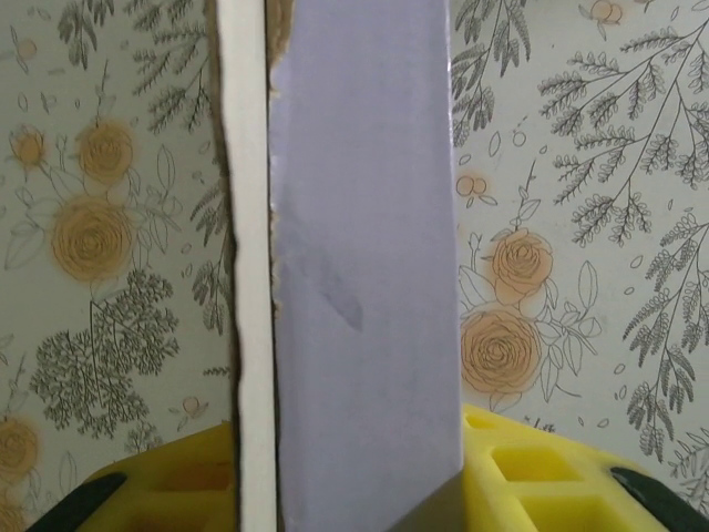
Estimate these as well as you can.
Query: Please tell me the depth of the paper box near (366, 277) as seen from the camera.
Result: ~56 mm
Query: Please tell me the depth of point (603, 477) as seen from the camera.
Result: ~61 mm
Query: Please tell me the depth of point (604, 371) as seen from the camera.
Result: ~189 mm
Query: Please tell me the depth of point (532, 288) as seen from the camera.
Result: ~191 mm
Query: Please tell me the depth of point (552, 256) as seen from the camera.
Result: ~191 mm
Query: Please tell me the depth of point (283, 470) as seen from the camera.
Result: ~54 mm
